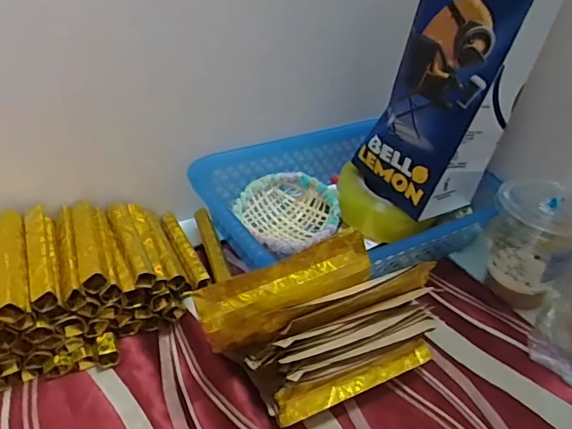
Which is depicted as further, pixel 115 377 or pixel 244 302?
pixel 115 377

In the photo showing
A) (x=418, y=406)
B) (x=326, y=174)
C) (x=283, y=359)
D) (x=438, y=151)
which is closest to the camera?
(x=283, y=359)

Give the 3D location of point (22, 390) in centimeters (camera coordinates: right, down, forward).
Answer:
(-23.1, 15.4, 43.1)

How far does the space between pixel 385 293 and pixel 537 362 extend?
165 millimetres

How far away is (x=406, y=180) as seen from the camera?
21.66 inches

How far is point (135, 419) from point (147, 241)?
175 mm

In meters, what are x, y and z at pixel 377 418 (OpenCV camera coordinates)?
(0.079, 0.175, 0.418)

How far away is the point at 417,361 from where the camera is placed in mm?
434

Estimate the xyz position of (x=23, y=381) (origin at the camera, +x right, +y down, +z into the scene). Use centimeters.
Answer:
(-23.3, 14.9, 43.8)

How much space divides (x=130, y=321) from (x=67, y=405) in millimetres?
88

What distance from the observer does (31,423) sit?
16.08 inches

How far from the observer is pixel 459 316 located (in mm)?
519

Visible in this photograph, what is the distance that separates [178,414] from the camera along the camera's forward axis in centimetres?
42.6

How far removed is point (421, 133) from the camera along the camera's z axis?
20.15 inches

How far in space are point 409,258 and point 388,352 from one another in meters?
0.128

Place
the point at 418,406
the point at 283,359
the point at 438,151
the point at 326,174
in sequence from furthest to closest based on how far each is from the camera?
the point at 326,174
the point at 438,151
the point at 418,406
the point at 283,359

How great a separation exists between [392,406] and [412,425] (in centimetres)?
2.2

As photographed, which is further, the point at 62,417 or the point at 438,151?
the point at 438,151

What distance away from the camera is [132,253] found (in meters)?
0.468

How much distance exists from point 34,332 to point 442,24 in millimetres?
467

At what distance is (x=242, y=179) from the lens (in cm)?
60.2

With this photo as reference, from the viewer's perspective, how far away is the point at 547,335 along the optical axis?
1.535 feet

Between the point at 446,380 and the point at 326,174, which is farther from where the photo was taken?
the point at 326,174
